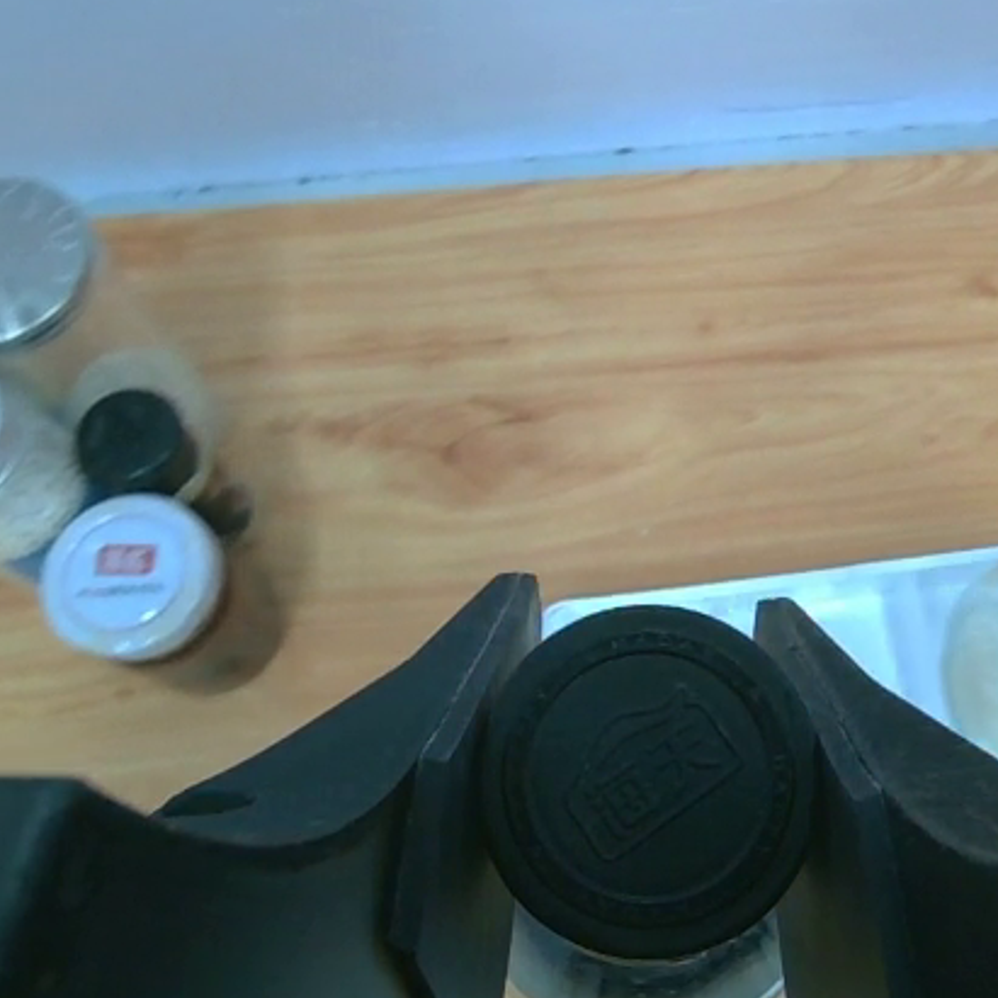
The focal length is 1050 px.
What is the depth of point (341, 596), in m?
0.480
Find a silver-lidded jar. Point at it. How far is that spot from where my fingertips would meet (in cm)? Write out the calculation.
Where the fingertips would meet: pixel (645, 608), depth ≈ 14.9 cm
Silver-lidded jar: pixel (6, 295), depth ≈ 35.7 cm
Forward = object depth - fingertip depth = 35.7 - 14.9 = 20.8 cm
Right of the fingertips ≈ -22.1 cm
Down from the fingertips ≈ -8.1 cm
Total distance = √(forward² + right² + down²) = √(20.8² + (-22.1)² + (-8.1)²) = 31.4 cm
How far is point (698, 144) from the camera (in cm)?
57.7
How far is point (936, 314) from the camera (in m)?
0.543
